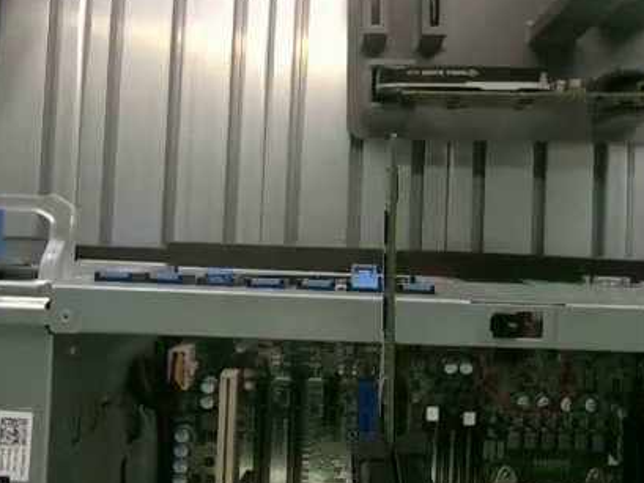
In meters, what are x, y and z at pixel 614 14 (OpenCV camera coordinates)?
(0.182, -0.141, 0.370)

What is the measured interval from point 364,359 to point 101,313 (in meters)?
0.187

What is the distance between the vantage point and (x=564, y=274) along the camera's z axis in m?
0.374

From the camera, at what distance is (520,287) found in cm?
31.0

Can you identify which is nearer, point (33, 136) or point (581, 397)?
point (581, 397)

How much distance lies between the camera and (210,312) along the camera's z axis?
0.760 feet

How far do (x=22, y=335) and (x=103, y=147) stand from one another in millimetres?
193

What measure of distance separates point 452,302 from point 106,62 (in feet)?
0.954

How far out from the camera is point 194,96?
0.401 m

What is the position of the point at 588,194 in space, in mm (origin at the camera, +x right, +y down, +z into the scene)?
(174, -31, 395)

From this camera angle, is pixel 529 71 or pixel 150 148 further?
pixel 150 148

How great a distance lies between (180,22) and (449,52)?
17.5 centimetres

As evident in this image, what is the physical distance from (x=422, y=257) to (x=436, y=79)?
114 mm

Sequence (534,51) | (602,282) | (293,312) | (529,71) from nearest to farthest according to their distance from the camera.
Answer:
(293,312) < (529,71) < (602,282) < (534,51)

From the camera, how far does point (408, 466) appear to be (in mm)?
131

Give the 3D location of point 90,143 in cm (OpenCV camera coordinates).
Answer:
(-14.8, -6.3, 40.3)

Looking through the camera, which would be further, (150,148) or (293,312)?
(150,148)

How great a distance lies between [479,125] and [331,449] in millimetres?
222

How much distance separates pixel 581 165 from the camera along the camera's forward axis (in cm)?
39.5

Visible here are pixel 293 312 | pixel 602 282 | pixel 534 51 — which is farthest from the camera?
pixel 534 51

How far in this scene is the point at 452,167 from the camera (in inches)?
15.67

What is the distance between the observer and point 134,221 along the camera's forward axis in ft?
1.317

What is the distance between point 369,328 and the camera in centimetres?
23.0
